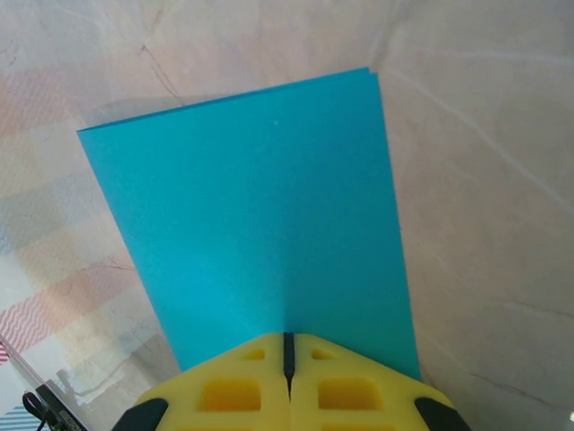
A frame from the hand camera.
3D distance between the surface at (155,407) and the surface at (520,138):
6 centimetres
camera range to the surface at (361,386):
7 centimetres
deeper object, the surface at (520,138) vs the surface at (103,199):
the surface at (103,199)
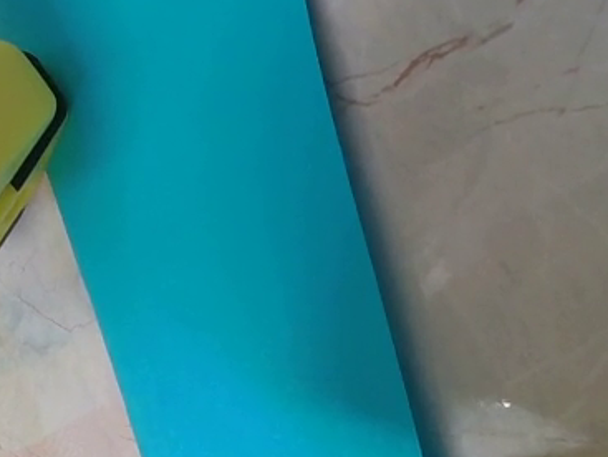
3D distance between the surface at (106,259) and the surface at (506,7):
11 centimetres
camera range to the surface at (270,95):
9 centimetres
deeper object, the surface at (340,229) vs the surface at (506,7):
the surface at (340,229)
